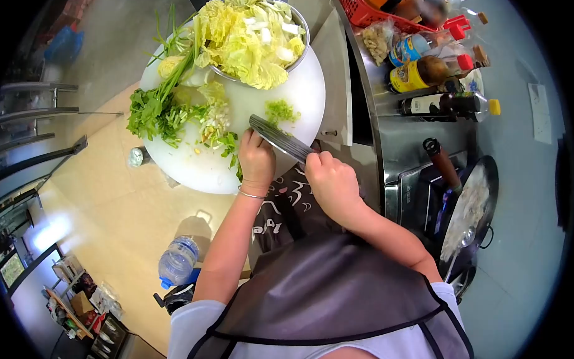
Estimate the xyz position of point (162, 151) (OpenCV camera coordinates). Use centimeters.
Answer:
(-27.0, -6.3, 34.9)

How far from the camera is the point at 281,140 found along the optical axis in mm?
311

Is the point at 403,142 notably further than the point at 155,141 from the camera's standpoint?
Yes

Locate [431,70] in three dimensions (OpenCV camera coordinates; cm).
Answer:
(29.4, -21.9, 25.5)

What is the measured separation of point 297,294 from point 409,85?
0.46 m

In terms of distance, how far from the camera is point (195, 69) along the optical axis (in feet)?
0.87

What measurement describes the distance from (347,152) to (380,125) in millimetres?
302

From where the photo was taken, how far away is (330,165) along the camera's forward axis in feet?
0.89

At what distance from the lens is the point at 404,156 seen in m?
0.45

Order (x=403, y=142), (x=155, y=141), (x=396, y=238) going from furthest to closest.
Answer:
(x=403, y=142) > (x=155, y=141) > (x=396, y=238)

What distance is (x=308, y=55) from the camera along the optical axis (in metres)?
0.34

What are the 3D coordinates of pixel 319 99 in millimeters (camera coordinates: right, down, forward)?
(68, -165, 369)

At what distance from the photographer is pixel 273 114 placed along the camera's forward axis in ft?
1.20

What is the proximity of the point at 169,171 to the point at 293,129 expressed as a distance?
0.922ft

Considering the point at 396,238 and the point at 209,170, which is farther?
the point at 209,170

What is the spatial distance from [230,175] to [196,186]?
8.1 centimetres

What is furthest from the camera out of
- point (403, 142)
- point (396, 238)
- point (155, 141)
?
point (403, 142)

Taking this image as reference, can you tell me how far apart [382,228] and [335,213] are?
8.7cm

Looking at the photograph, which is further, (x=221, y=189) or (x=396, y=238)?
(x=221, y=189)

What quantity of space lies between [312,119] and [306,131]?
0.092 feet

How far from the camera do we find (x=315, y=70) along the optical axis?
1.151 ft

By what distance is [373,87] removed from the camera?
1.324ft

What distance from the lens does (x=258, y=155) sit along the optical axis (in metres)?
0.31
